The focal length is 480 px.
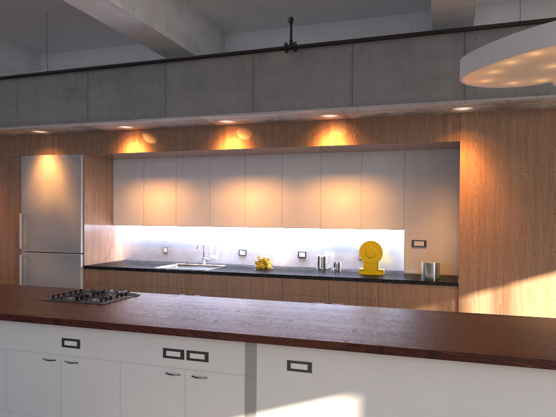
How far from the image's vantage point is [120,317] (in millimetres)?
3437

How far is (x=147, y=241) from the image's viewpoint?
6666 millimetres

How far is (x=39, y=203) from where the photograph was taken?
614 cm

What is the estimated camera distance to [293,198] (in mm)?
5804

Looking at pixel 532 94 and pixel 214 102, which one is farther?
pixel 214 102

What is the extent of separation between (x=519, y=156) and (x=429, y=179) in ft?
3.34

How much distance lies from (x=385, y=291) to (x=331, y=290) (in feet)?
1.86

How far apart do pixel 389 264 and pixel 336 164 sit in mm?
1332

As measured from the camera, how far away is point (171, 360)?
3282 millimetres

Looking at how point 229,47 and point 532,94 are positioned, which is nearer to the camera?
point 532,94

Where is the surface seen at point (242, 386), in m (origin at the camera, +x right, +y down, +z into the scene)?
(-0.36, 1.09, 3.13)

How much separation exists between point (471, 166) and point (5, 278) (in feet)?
19.6

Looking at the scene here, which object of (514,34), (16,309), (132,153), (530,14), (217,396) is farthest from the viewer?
(132,153)

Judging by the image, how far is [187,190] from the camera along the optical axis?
6220 mm

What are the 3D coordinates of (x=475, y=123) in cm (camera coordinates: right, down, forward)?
(172, -93, 468)

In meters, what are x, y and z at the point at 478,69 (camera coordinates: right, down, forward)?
(1.16, -0.97, 3.12)

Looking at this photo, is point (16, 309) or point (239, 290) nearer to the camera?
point (16, 309)

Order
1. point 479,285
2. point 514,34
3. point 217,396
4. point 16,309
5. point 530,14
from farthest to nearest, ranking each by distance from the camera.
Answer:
1. point 530,14
2. point 479,285
3. point 16,309
4. point 217,396
5. point 514,34

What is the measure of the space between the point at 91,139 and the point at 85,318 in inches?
128

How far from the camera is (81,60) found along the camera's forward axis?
669cm

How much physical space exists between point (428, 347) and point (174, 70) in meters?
3.88

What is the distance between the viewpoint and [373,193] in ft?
18.1

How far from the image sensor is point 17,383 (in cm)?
367
